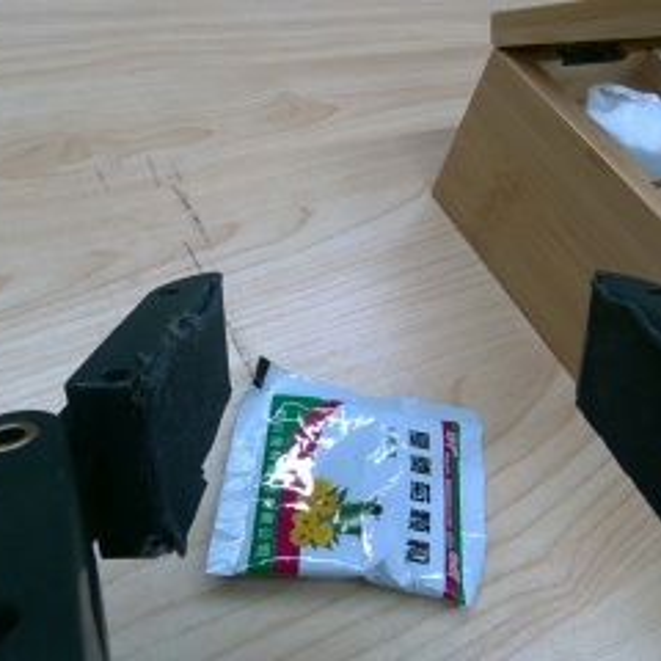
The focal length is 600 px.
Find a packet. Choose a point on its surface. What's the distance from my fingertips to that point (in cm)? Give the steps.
Where the fingertips would meet: pixel (420, 365), depth ≈ 11.2 cm
Packet: pixel (353, 483), depth ≈ 17.5 cm
Ahead = object depth - fingertip depth = 17.5 - 11.2 = 6.3 cm
Right of the fingertips ≈ -1.3 cm
Down from the fingertips ≈ 3.9 cm
Straight-line distance = √(ahead² + right² + down²) = √(6.3² + (-1.3)² + 3.9²) = 7.5 cm
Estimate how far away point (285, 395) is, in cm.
19.2
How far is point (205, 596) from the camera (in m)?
0.158
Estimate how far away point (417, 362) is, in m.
0.219
